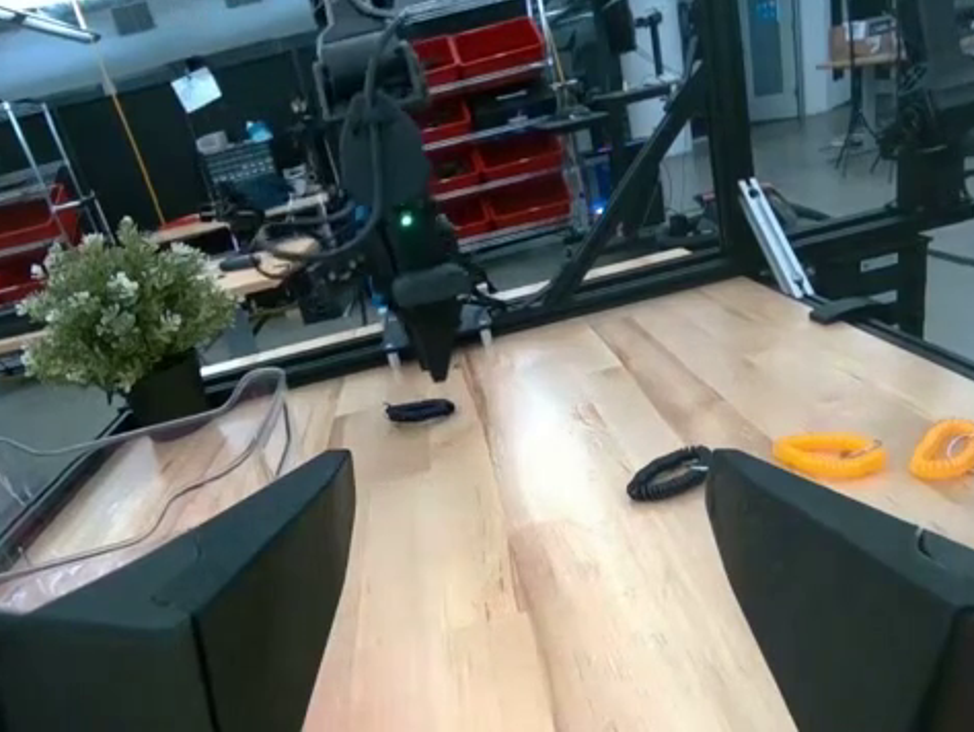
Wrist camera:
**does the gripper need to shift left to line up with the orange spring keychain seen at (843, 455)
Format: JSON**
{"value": false}

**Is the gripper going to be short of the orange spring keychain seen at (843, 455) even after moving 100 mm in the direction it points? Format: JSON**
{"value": true}

